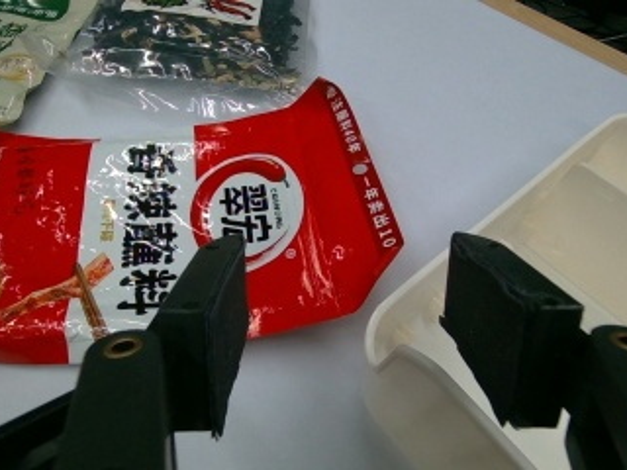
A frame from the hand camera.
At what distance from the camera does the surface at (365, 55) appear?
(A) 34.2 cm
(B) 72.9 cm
A
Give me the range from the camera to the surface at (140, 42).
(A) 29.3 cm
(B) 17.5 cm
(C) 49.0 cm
A
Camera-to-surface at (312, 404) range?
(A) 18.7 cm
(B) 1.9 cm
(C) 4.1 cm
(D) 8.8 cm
A
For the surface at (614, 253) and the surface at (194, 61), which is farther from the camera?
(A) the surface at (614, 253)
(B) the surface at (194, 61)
B
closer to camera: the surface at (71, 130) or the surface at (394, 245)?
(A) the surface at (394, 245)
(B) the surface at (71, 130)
A
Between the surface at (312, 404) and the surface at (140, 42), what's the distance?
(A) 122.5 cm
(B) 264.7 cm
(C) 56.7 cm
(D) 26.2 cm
D
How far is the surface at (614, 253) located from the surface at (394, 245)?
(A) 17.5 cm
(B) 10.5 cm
B
